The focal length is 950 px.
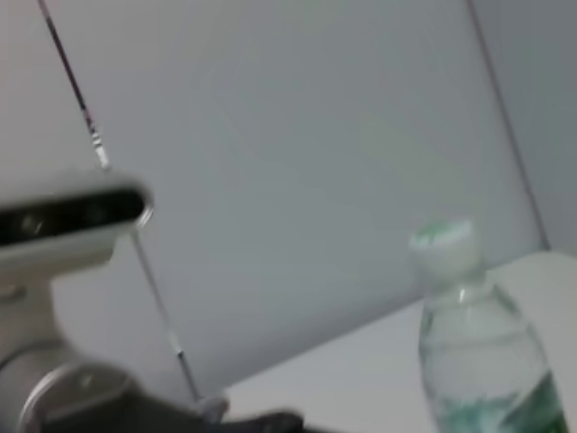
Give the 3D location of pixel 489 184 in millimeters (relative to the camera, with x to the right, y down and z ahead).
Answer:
(187, -30, 878)

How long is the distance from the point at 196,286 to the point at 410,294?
0.198 m

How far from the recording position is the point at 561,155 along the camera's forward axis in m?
0.804

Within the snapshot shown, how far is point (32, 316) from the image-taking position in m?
0.396

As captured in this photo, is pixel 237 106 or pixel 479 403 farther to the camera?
pixel 237 106

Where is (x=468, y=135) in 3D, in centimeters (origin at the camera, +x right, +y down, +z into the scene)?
(16.5, -7.5, 86.7)

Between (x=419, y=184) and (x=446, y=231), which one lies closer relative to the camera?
(x=446, y=231)

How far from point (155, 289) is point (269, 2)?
26.1 cm

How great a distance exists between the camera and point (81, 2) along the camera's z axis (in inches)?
30.43

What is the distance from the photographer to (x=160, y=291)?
32.42 inches

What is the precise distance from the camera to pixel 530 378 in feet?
1.386

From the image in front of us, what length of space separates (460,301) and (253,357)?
1.491 ft

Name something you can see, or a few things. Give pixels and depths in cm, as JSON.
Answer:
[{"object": "bottle", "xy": [492, 421], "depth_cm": 42.1}]

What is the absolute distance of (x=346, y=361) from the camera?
0.792 m

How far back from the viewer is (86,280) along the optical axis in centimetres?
80.4

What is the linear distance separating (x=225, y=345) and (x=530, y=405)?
0.455 m

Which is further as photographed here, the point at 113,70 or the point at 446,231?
the point at 113,70

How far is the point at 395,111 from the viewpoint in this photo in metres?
0.847
